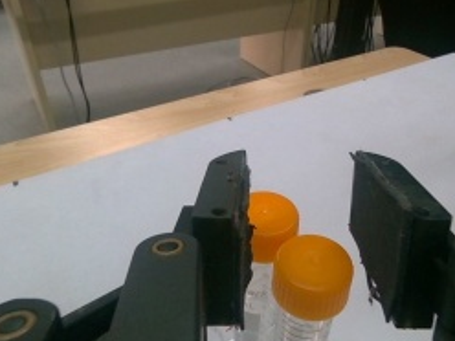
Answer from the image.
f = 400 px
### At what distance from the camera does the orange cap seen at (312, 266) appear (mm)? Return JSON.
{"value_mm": 102}

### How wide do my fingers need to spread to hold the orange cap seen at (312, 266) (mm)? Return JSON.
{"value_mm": 19}

